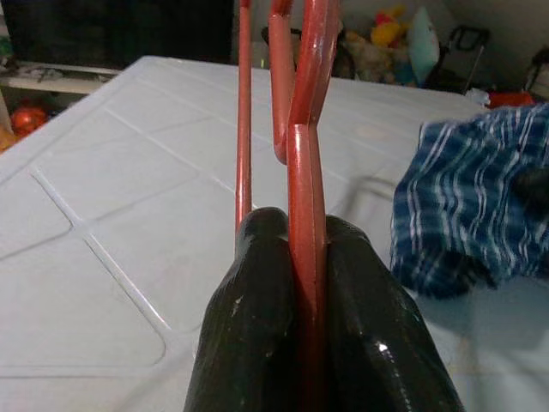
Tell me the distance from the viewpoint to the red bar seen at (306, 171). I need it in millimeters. about 82 mm
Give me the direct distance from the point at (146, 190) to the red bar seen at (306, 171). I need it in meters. about 0.240 m
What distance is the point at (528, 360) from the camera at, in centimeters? about 19.6 cm
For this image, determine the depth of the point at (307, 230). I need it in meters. about 0.073 m
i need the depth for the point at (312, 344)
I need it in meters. about 0.065 m
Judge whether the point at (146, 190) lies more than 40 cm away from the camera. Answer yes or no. no
